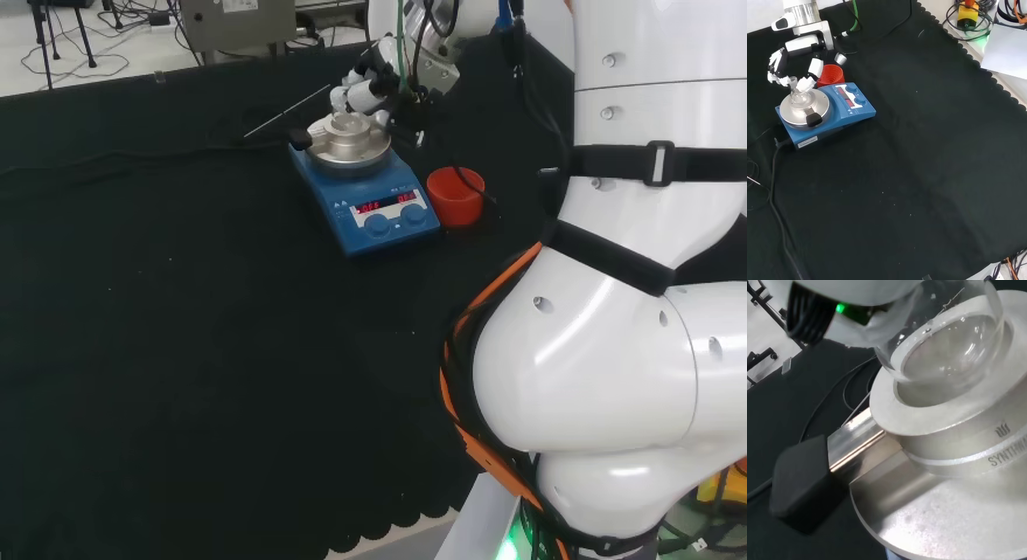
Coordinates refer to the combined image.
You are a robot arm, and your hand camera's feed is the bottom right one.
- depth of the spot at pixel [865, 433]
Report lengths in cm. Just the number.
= 16.0
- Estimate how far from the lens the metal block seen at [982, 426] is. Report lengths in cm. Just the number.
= 12.4
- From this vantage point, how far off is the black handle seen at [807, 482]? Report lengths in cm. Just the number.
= 15.8
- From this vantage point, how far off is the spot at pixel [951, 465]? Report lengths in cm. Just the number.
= 13.9
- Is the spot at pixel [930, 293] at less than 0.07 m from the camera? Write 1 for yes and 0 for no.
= 0
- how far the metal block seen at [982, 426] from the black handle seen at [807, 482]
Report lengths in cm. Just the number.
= 7.7
